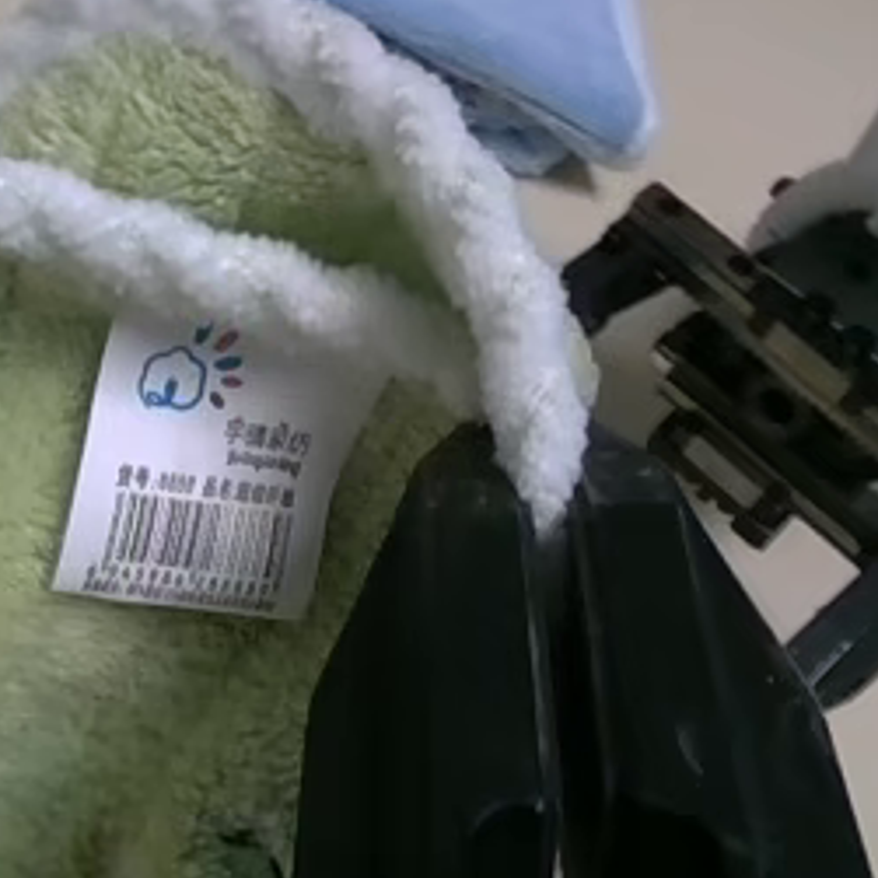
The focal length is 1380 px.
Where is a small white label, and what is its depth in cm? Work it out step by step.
Position in the image: (215, 466)
Opposite edges: (190, 605), (249, 338)
Span in pixels = sqrt((249 - 190)^2 + (605 - 338)^2) = 273 px
Real span ≈ 2.8 cm
Distance from the camera = focal length * real span / span in pixels = 1380 * 2.8 / 273 = 14.2 cm
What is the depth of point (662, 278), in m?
0.295
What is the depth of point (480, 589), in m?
0.093
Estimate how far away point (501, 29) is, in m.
0.408
